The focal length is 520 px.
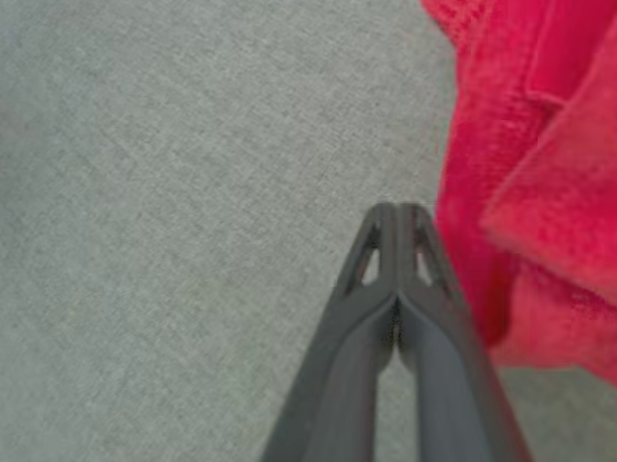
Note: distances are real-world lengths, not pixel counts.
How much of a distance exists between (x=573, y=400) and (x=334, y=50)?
0.425ft

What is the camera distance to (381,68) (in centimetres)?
16.3

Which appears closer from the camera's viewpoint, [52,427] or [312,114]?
[312,114]

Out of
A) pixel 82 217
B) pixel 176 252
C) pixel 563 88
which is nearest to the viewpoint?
pixel 563 88

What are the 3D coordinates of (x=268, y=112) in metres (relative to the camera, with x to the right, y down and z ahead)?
(-0.013, -0.041, 0.177)

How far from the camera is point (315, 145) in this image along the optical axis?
0.166 meters

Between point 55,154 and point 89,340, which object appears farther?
point 55,154

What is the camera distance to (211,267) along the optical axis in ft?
0.566

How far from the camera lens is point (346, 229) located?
0.509 ft

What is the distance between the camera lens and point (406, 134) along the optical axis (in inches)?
6.05

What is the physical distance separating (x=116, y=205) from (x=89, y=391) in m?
0.063

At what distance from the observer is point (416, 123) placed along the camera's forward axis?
0.503ft

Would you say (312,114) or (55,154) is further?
(55,154)

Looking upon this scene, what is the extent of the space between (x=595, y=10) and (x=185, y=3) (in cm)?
16.5

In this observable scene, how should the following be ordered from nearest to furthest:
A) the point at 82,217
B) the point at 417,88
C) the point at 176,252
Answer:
1. the point at 417,88
2. the point at 176,252
3. the point at 82,217

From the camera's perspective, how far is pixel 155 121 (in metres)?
0.197

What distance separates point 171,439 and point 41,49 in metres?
0.173

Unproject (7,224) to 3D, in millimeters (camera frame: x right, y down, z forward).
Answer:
(-115, -3, 219)

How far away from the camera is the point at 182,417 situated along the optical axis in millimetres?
167

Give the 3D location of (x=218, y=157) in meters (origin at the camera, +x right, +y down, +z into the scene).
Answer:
(-0.030, -0.025, 0.181)

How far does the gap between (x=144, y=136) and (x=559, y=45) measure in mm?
152

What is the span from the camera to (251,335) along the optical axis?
6.36 inches

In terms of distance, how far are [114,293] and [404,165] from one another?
10.8 centimetres
